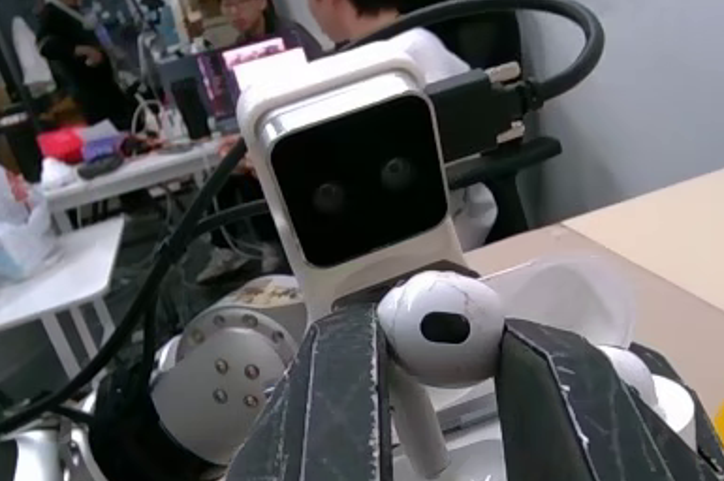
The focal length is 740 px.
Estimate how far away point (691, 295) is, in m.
0.556
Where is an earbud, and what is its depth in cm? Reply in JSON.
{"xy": [442, 316], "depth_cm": 9.7}
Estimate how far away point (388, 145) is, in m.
0.168
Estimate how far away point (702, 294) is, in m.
0.555
